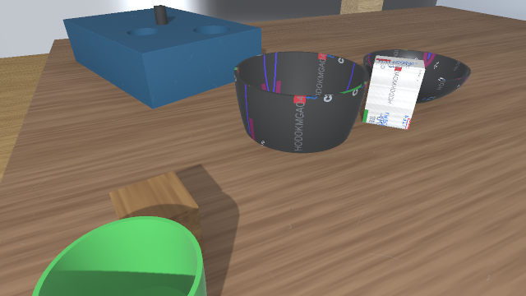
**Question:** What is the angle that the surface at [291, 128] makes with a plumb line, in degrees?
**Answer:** 9°

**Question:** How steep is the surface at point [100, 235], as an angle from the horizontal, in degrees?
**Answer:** 89°

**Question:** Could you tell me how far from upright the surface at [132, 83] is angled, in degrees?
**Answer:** 0°

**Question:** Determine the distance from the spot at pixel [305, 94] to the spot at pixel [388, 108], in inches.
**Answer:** 3 inches

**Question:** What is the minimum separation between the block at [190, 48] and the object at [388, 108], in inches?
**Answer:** 5 inches

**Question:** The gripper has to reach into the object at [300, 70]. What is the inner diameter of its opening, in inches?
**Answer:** 4 inches

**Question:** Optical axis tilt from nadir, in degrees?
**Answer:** 57°

